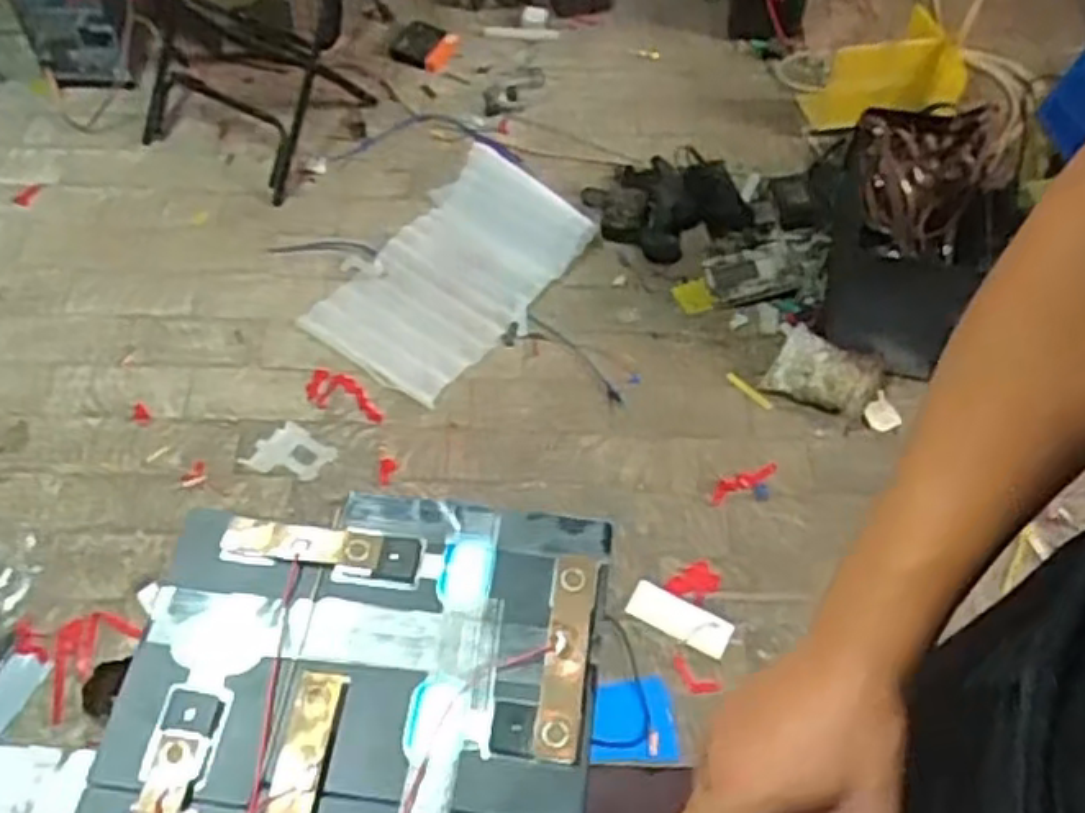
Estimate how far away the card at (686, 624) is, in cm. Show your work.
Edge pixels: (630, 595), (728, 645)
True size ≈ 16.6 cm
Apparent size = √((728 − 630)² + (645 − 595)²) = 110 px
Focal length ≈ 990 px
Distance from the camera = focal length × true size ÷ apparent size = 990 × 16.6 ÷ 110 = 149.4 cm
